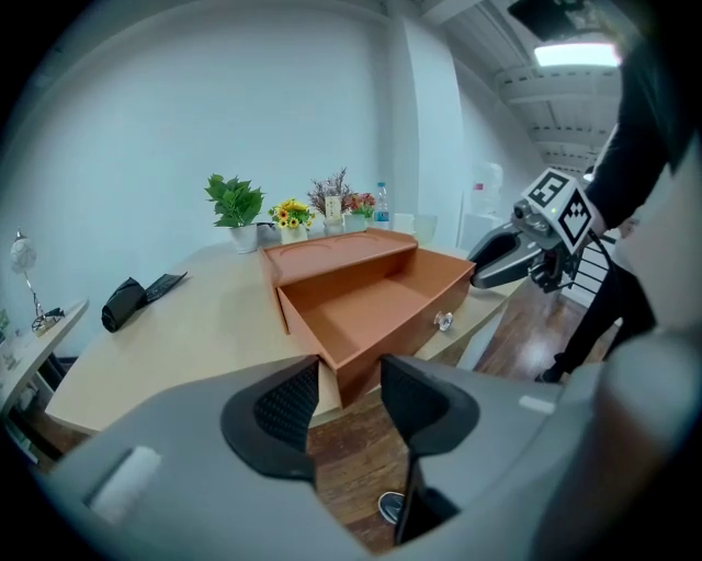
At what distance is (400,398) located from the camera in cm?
7.5

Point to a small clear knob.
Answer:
(444, 321)

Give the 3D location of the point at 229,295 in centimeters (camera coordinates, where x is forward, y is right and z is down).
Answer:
(28.1, -23.7, 3.1)

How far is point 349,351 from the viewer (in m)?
0.144

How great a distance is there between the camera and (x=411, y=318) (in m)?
0.116

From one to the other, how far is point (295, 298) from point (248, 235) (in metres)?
0.498

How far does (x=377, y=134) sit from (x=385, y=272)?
3.890 feet

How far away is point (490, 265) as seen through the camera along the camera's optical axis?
0.195m

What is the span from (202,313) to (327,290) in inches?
9.21

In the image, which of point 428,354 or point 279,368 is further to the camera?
point 428,354

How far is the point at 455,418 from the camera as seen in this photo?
38mm

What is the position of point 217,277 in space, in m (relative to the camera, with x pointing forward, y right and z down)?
(0.358, -0.341, -0.004)

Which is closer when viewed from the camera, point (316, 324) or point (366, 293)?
point (316, 324)

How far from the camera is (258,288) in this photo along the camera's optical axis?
0.305m

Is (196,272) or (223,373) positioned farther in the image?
(196,272)

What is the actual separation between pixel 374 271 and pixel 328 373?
6.11 inches

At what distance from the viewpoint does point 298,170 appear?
32.65 inches

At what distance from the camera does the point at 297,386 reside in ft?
0.231
